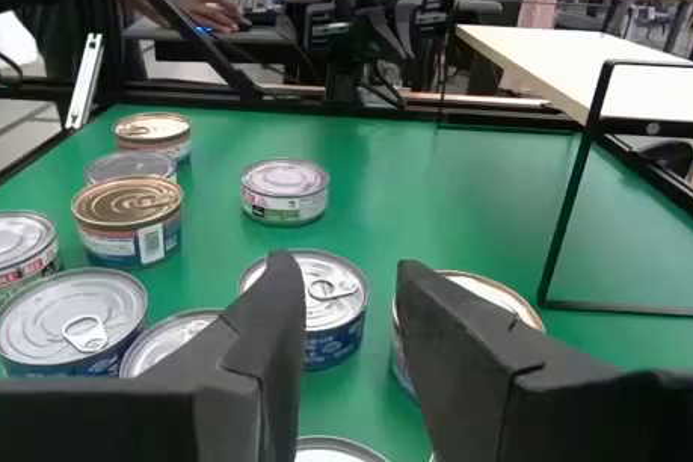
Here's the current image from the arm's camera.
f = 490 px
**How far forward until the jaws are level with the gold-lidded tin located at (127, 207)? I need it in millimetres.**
Approx. 266 mm

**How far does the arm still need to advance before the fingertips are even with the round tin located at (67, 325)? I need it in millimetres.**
Approx. 148 mm

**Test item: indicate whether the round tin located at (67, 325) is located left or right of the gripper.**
Left

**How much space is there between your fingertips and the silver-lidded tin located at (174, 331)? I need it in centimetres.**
Approx. 22 cm

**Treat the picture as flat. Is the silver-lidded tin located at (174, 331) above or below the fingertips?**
Below

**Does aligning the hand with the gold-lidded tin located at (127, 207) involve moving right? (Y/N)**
N

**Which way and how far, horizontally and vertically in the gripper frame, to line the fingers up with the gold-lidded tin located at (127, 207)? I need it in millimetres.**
Left: 155 mm, down: 93 mm

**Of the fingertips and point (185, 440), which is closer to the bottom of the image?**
Point (185, 440)

